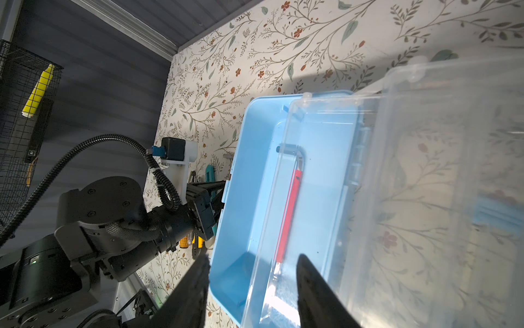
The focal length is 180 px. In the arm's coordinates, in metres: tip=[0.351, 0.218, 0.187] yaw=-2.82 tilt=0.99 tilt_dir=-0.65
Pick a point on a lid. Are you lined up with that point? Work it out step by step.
Lid: pixel (425, 170)
Going straight down, the gripper lands at: (343, 238)
Offset right in the picture ≈ 0.087 m
Offset up in the picture ≈ 0.066 m
Picture right, in the arm's axes = (cos(yaw), sin(yaw)) = (cos(-2.82), sin(-2.82)) = (-0.949, -0.316)
Picture up, in the arm's axes = (-sin(yaw), cos(yaw)) = (0.316, -0.949)
Move = offset right × picture right + offset up × picture up = 0.087 × (-0.949, -0.316) + 0.066 × (0.316, -0.949) = (-0.062, -0.090) m
Goal = tip + move = (0.351, 0.218) + (-0.062, -0.090) = (0.289, 0.128) m
Length of the move = √((-0.062)² + (-0.090)²) = 0.109 m
Lined up (within 0.02 m)? 0.109 ≥ 0.02, so no
